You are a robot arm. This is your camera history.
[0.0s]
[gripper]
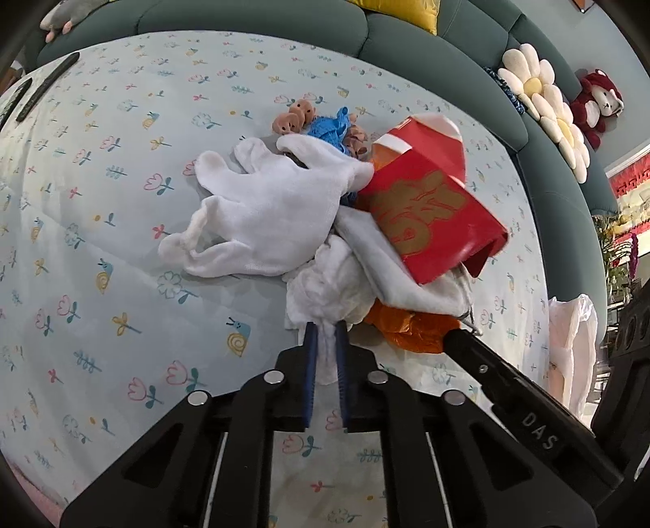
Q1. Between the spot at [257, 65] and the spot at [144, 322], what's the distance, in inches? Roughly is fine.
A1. 11 in

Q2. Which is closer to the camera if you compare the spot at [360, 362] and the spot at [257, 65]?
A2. the spot at [360, 362]

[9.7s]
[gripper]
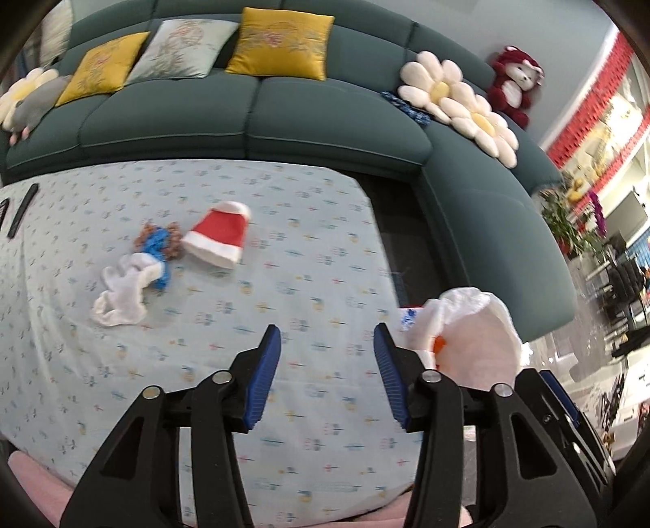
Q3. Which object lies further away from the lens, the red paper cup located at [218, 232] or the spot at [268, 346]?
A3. the red paper cup located at [218, 232]

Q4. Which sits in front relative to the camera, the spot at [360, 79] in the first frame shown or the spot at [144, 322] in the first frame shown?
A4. the spot at [144, 322] in the first frame shown

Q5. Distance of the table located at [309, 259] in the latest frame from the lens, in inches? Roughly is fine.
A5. 14 in

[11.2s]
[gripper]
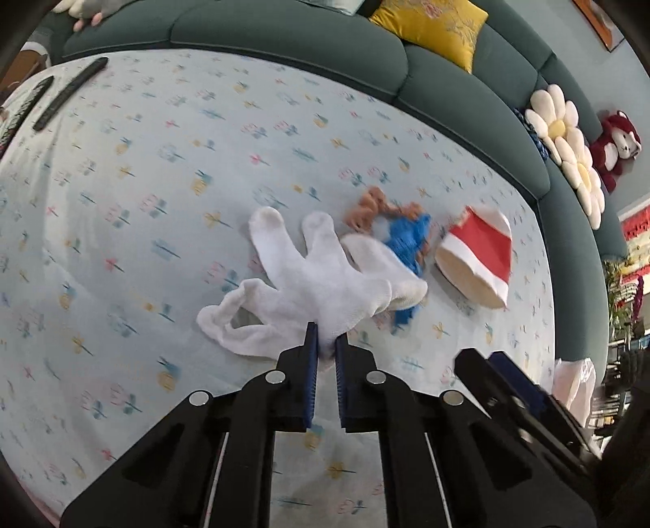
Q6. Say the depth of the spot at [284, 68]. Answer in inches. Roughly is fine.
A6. 10 in

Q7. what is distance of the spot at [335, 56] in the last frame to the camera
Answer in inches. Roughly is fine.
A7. 19 in

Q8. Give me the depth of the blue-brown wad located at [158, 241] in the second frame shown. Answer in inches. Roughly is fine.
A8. 11 in

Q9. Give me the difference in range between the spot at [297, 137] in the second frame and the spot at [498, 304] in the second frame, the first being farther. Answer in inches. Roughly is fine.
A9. 15 in

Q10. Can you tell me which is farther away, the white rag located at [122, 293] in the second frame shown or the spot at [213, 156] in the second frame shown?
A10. the spot at [213, 156] in the second frame shown

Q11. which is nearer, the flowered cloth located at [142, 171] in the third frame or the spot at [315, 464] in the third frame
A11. the spot at [315, 464] in the third frame

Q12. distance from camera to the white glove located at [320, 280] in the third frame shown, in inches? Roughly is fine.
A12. 5 in

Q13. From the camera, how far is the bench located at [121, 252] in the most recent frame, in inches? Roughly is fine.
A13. 5 in

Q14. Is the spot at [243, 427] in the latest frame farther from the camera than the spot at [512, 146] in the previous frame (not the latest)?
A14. no

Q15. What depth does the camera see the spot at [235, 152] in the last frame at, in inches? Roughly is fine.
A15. 7 in

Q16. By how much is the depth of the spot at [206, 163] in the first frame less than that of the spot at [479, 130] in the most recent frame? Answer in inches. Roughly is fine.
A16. 16 in

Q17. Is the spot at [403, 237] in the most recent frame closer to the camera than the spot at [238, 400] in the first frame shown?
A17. no

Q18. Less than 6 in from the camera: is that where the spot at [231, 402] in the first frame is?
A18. yes

